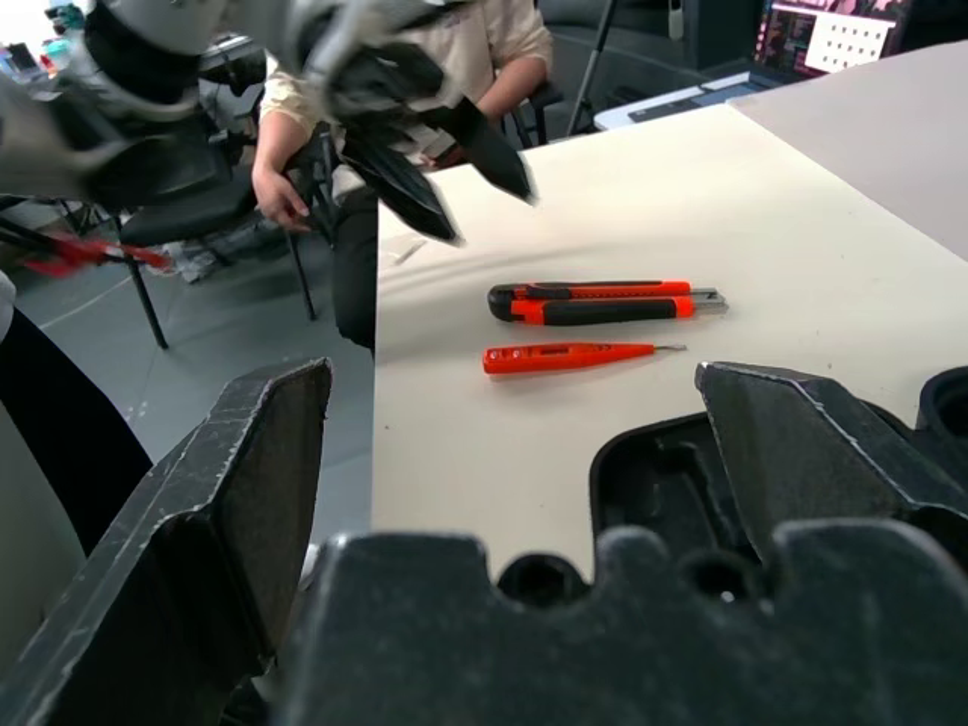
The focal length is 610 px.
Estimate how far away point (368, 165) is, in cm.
33.1
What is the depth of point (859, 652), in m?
0.041
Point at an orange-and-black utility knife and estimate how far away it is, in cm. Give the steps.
Position in the image: (539, 303)
Endpoints: (490, 306), (723, 300)
Size in the image = sqrt((723 - 490)**2 + (306 - 300)**2) = 233 px
Physical size ~ 14.8 cm
Depth = focal length * physical size / size in the image = 610 * 14.8 / 233 = 38.7 cm
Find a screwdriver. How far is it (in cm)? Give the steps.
Position in the image: (555, 356)
Endpoints: (483, 362), (686, 347)
Size in the image = sqrt((686 - 483)**2 + (362 - 347)**2) = 204 px
Physical size ~ 12.0 cm
Depth = focal length * physical size / size in the image = 610 * 12.0 / 204 = 35.9 cm
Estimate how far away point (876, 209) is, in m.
0.423
